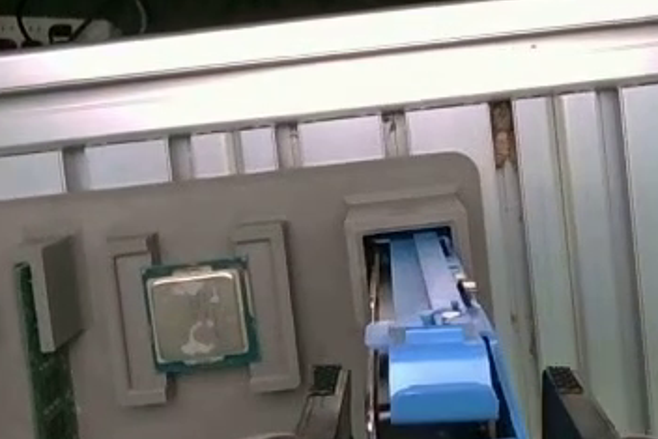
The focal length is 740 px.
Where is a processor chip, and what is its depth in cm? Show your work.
Pixel: (200, 316)
Endpoints: (194, 265), (207, 367)
Apparent size = √((207 − 194)² + (367 − 265)²) = 103 px
Physical size ≈ 3.6 cm
Distance = focal length × physical size / apparent size = 740 × 3.6 / 103 = 25.9 cm
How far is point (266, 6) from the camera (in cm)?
110.4
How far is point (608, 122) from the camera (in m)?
0.277
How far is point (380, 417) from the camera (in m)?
0.120
